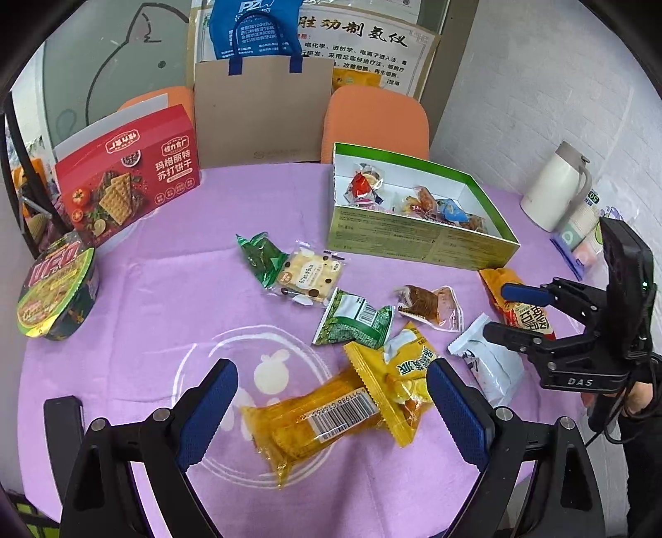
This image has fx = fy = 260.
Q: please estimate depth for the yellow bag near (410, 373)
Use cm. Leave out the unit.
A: 18.4
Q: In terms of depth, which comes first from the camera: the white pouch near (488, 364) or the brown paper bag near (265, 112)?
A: white pouch
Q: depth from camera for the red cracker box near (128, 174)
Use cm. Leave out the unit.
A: 25.0
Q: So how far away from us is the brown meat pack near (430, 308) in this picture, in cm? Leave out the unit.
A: 26.9
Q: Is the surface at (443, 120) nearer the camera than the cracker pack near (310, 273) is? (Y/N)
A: N
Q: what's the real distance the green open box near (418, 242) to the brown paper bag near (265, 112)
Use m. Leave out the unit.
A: 0.654
